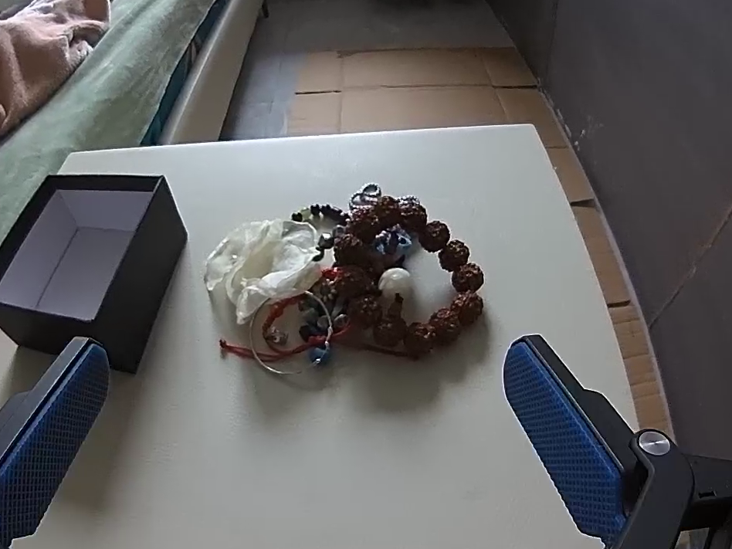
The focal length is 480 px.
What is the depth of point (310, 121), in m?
1.167
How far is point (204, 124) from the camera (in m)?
0.893
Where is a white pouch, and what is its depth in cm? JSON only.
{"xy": [257, 266], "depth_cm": 29.6}
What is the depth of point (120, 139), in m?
0.555
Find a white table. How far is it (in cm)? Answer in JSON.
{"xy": [376, 485], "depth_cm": 20.2}
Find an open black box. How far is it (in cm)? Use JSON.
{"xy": [81, 269], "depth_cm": 32.3}
